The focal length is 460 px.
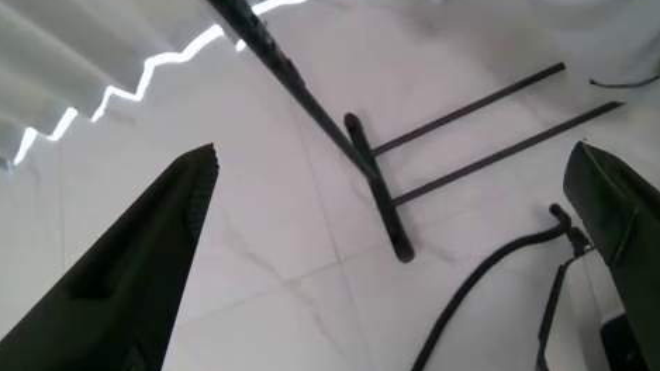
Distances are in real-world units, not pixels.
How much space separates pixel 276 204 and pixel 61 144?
0.84 meters

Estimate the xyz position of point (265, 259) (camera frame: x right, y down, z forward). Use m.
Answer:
(-0.160, 0.185, 1.163)

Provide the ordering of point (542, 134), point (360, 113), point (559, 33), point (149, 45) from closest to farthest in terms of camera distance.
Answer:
point (559, 33)
point (542, 134)
point (360, 113)
point (149, 45)

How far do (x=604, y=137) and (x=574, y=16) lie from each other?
19.72 inches

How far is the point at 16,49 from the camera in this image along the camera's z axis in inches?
48.51

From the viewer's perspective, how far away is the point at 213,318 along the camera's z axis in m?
1.15

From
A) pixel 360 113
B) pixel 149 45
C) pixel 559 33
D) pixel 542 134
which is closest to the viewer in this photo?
pixel 559 33

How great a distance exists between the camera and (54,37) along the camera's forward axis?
48.46 inches

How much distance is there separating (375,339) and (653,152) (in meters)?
0.73

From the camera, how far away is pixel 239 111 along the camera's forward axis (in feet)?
4.41

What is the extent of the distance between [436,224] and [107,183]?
99.5 cm

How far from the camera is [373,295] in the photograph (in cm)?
104.4

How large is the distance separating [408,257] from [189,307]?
569mm

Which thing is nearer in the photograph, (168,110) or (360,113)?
(360,113)

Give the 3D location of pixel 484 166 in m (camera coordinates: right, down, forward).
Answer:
(0.365, -0.044, 1.054)

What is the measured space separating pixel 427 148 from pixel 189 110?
0.74m

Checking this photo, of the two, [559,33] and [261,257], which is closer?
[559,33]

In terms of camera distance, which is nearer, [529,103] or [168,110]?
[529,103]

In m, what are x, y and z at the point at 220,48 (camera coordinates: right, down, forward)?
(-0.342, -0.431, 1.438)

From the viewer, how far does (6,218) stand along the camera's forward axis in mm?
1505

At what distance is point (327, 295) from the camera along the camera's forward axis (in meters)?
1.08

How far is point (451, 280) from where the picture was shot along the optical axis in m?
1.00

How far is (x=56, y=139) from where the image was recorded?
154.7cm
